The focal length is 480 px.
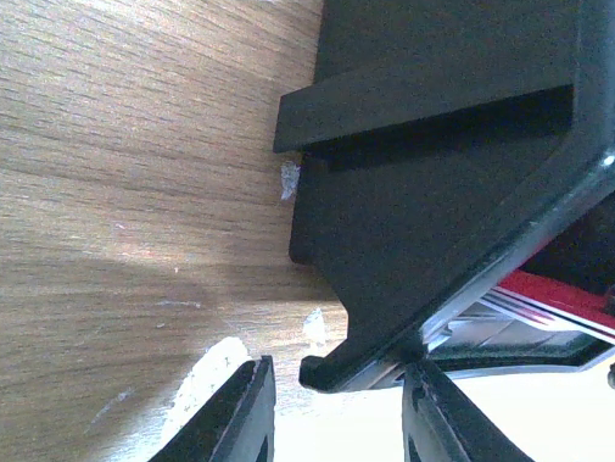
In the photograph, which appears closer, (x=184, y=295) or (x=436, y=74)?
(x=436, y=74)

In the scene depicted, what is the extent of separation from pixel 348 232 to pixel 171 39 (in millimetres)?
56

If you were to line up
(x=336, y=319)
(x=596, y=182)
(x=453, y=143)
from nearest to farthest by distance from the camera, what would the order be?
(x=596, y=182) → (x=453, y=143) → (x=336, y=319)

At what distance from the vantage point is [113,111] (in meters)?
0.10

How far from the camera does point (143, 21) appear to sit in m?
0.10

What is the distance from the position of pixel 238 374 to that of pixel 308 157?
2.23 inches

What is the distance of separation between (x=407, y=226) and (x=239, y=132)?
0.162 ft

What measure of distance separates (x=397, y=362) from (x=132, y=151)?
0.07 metres

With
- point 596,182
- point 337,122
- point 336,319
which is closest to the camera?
point 596,182

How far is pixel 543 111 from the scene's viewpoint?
0.07 m

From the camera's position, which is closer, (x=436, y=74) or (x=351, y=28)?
(x=436, y=74)

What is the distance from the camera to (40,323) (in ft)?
0.29

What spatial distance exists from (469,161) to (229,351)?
0.07m

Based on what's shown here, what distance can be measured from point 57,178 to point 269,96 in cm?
5.2

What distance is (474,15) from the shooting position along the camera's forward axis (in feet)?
0.26

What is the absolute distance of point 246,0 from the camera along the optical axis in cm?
11.4

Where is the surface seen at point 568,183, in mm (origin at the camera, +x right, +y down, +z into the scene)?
(33, -6, 58)

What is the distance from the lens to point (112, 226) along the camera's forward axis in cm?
9.5

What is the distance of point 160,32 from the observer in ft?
0.33

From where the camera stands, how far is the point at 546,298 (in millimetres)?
99

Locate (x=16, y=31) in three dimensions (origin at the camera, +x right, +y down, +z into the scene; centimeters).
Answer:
(-5.1, -3.5, 8.5)

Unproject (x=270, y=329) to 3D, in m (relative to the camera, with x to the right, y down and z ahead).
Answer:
(-0.009, 0.024, 0.118)

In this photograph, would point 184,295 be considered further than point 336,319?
No
